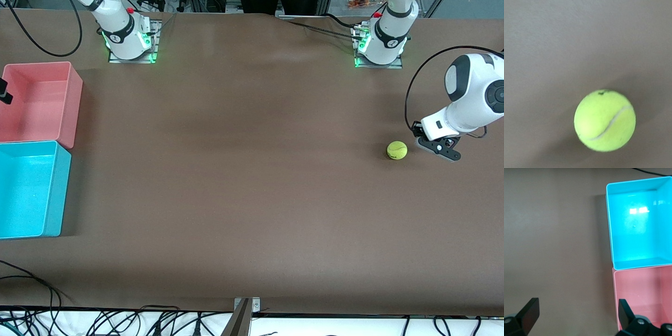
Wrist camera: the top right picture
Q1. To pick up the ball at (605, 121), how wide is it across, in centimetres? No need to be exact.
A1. 7cm

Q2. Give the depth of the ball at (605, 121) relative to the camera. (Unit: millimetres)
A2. 217mm

